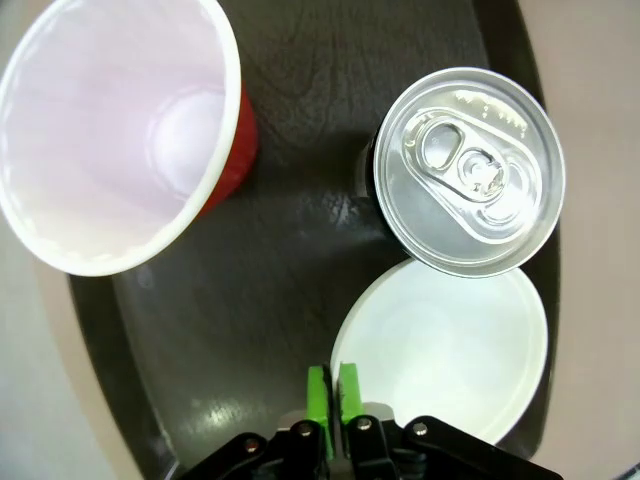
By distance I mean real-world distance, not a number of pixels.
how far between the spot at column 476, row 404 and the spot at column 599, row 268 around 16.3 centimeters
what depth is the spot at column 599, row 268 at around 22.0 centimeters
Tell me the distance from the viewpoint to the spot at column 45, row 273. around 20.2 centimeters
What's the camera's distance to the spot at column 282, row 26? around 17.8 centimeters
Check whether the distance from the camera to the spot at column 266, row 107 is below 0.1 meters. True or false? false
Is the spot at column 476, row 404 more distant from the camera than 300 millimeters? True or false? false
